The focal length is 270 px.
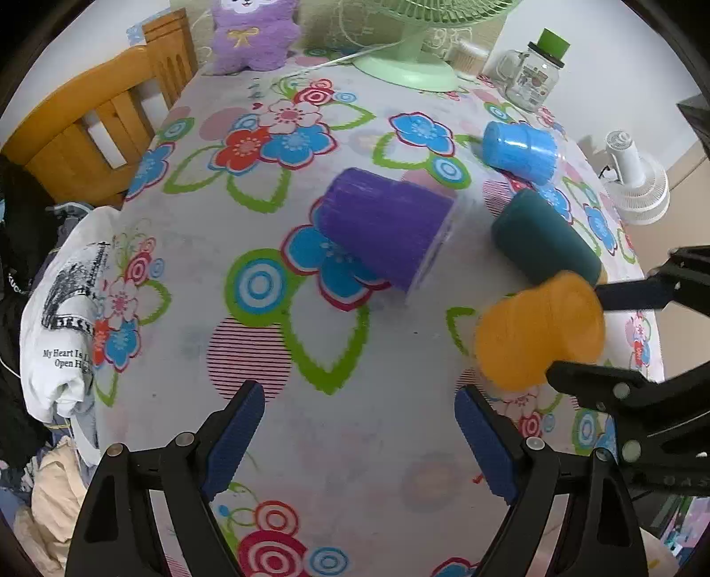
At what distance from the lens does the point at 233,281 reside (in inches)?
6.97

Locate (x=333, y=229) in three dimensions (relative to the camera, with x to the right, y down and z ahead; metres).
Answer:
(-0.014, -0.048, 0.159)

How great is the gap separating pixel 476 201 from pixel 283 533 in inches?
12.35

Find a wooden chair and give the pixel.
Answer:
(89, 115)

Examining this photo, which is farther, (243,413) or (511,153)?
(511,153)

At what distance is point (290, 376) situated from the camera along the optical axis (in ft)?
0.538

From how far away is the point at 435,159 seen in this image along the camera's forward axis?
0.782ft

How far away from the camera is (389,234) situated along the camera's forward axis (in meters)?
0.139

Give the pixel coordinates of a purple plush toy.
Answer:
[252, 35]

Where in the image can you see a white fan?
[639,186]

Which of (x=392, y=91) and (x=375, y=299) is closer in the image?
(x=375, y=299)

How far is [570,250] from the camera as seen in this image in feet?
0.534

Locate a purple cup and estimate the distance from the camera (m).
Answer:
(386, 228), 0.139 m

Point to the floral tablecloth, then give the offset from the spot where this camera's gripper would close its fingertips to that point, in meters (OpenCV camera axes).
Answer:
(337, 465), offset (-0.012, 0.063, 0.020)

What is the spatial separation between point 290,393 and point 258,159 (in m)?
0.205

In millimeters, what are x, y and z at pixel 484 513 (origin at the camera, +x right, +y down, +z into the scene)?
(97, 155, 147)

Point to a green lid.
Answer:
(554, 44)

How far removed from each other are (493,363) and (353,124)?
0.262 meters

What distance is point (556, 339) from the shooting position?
0.358 ft

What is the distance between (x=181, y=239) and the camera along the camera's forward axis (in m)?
0.181

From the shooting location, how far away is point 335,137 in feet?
0.760

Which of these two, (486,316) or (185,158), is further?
(185,158)

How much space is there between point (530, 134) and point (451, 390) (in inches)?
10.43
